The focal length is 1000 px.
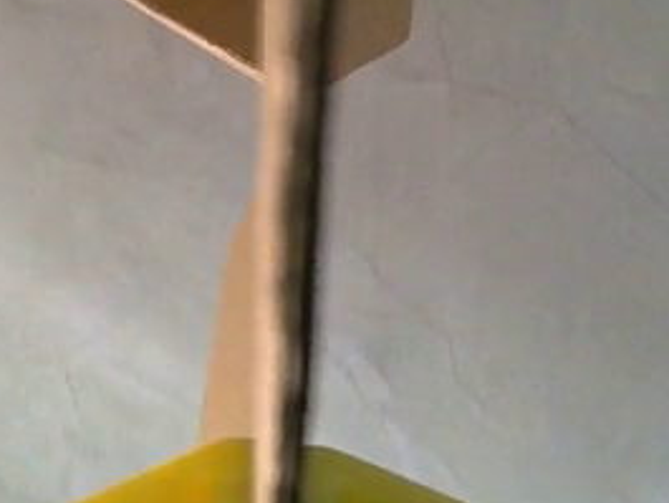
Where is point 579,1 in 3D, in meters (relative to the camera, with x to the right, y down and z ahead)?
(0.079, -0.081, 0.318)

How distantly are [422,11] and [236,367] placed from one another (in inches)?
5.47

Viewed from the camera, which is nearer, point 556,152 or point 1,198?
point 556,152

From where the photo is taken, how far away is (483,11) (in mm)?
322

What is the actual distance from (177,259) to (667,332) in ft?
0.548

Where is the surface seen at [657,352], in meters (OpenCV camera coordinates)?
(0.106, 0.032, 0.343)

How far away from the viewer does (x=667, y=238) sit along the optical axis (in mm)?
333

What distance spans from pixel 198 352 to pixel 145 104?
0.298 ft

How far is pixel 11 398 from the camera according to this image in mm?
374

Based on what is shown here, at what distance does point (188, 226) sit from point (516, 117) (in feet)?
0.390

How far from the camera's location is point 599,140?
12.92 inches

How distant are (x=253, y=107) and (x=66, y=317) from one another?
10.5 centimetres

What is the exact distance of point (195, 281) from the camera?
1.165ft

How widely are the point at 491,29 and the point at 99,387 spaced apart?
190mm

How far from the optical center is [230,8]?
278 mm

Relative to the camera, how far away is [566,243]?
337 millimetres

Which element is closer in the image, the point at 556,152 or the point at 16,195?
the point at 556,152

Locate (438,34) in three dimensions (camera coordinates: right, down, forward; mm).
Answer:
(34, -72, 325)

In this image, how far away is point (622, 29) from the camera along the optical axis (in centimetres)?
31.9

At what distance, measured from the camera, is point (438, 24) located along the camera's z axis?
325 mm
